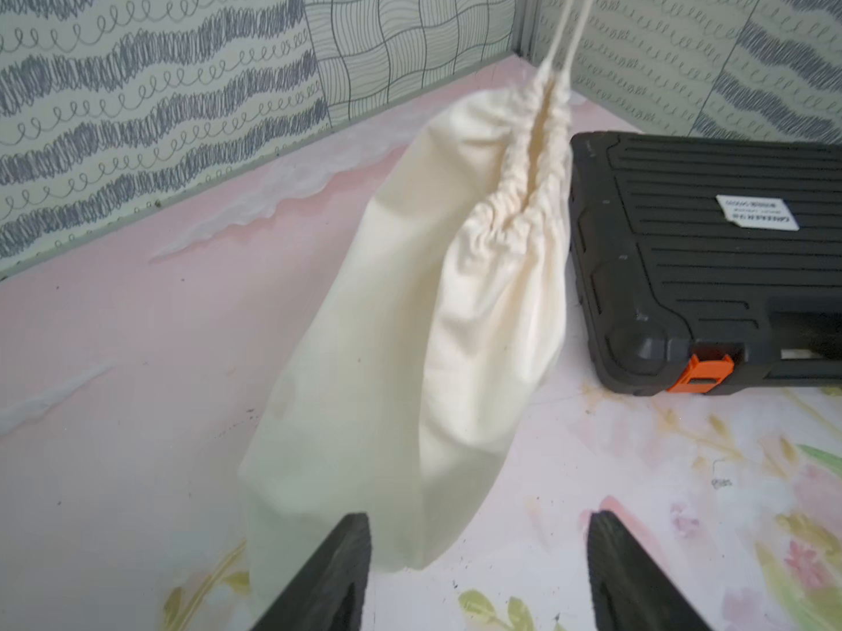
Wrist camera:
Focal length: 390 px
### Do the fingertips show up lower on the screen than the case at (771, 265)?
yes

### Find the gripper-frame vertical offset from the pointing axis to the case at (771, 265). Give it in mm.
31 mm down

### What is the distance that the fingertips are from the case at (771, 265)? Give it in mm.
371 mm

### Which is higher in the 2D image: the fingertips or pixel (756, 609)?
the fingertips

